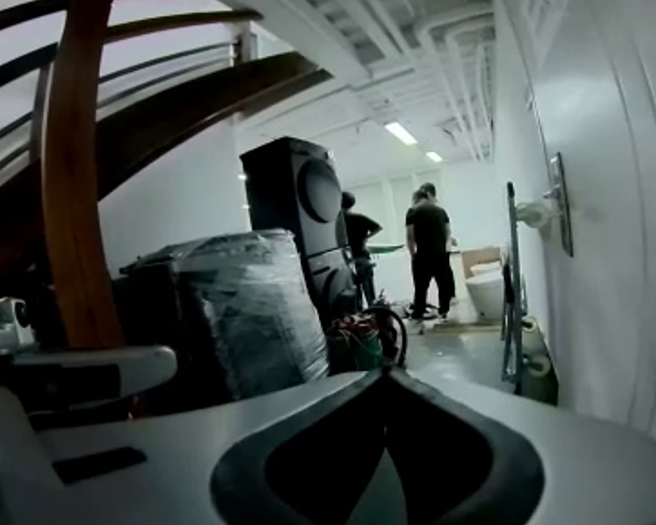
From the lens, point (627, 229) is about 30 cm away.
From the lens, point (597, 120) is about 33 cm away.
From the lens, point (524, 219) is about 101 cm away.
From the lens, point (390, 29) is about 140 cm away.
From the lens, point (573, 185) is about 54 cm away.
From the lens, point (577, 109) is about 40 cm away.
